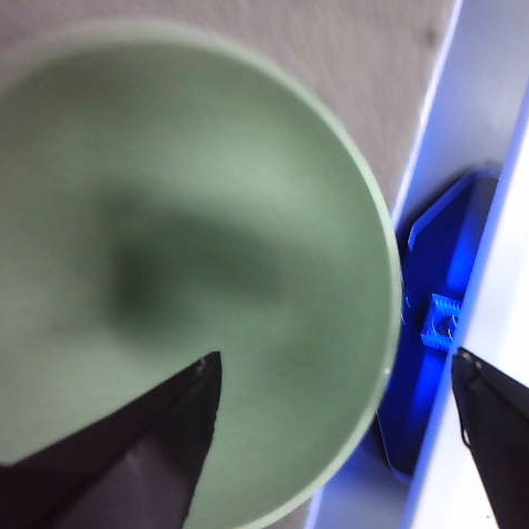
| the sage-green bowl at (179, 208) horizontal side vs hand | left |
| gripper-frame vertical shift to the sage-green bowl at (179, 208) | up by 0.8 inches |
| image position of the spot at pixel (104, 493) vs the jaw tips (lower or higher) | lower |
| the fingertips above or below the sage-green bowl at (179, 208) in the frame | below |
